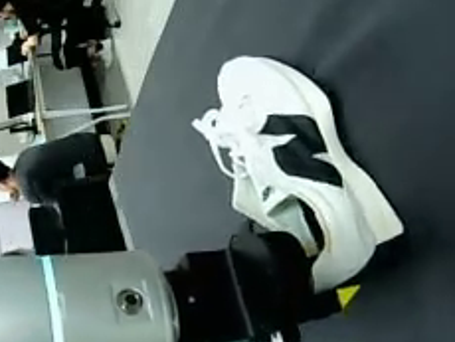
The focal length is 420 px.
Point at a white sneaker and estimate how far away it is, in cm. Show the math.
Location: (272, 125)
Edge pixels: (232, 204), (339, 140)
Size in the image = √((339 - 232)² + (204 - 140)²) = 125 px
Real size ≈ 13.1 cm
Distance from the camera = focal length · real size / size in the image = 420 · 13.1 / 125 = 44.0 cm
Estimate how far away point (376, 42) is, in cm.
35.8
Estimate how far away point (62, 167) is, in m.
2.375
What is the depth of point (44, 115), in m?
3.193
